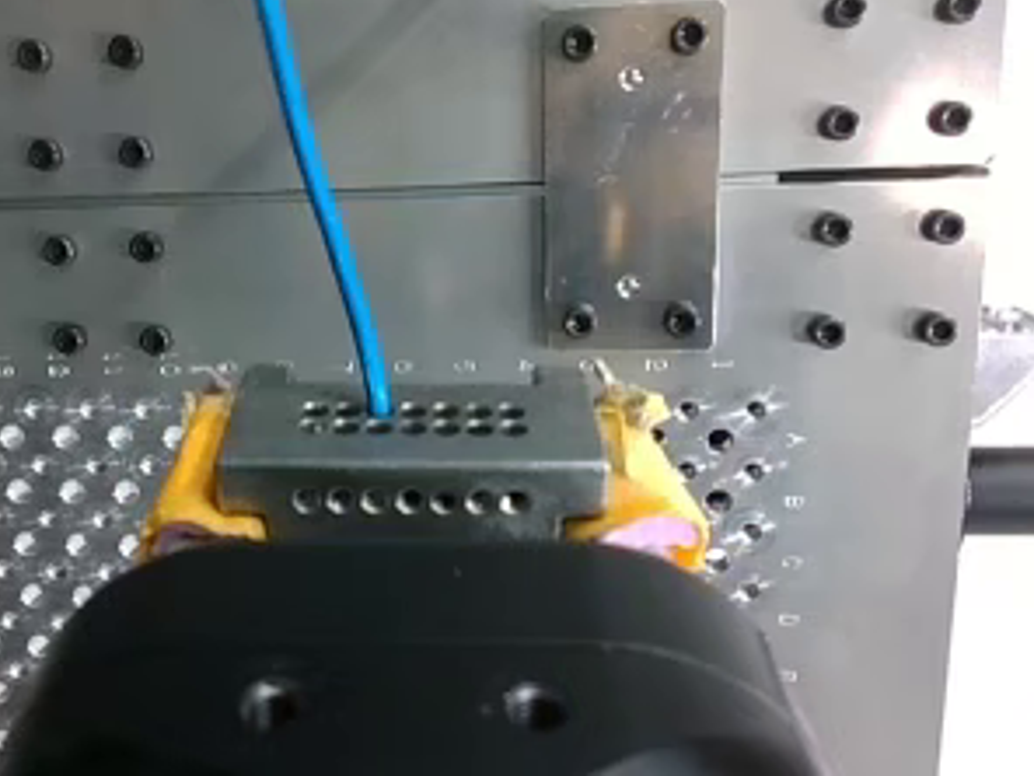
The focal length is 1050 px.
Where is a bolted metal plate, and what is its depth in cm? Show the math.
Position in the image: (634, 176)
Opposite edges: (628, 348), (632, 6)
Apparent size = √((632 − 628)² + (348 − 6)²) = 342 px
True size ≈ 10.7 cm
Depth = focal length × true size / apparent size = 1050 × 10.7 / 342 = 32.9 cm
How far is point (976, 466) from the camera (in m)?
0.361
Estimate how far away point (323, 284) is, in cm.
34.4
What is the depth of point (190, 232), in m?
0.349
